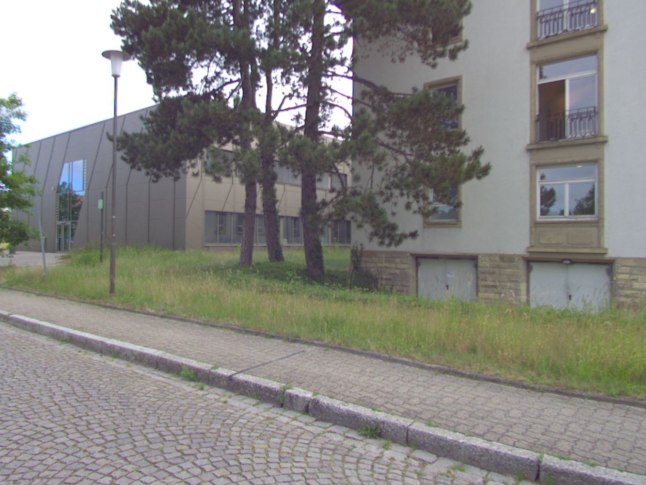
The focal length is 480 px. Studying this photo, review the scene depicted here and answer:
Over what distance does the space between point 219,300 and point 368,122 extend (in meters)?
6.48

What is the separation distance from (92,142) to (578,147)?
32.1 metres

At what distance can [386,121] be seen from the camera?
1425cm

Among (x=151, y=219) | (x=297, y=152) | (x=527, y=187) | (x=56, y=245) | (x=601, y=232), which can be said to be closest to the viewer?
(x=297, y=152)

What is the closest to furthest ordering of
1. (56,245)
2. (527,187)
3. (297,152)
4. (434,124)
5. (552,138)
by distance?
(297,152) < (434,124) < (527,187) < (552,138) < (56,245)

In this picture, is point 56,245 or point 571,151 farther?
point 56,245

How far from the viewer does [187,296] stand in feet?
32.0

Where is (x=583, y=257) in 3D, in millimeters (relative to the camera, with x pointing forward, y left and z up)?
(16799, -8421, -464)

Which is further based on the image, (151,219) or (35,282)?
(151,219)

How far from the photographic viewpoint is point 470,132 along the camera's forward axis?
18.8 metres

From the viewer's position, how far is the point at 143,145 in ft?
46.5

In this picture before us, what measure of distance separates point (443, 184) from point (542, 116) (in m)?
8.97

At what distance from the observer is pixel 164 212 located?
98.6ft

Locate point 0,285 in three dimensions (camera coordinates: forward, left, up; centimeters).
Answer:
(1314, 933, -123)

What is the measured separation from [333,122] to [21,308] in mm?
9180

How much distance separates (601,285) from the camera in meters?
16.9

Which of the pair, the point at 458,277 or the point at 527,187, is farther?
the point at 458,277

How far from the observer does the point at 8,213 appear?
16680 millimetres

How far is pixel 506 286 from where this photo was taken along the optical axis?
59.4 feet

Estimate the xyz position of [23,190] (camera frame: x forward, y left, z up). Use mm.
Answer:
(17023, 11249, 1874)

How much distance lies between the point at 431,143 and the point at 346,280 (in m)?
6.64

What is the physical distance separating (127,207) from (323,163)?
958 inches

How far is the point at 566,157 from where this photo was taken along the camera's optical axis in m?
17.0
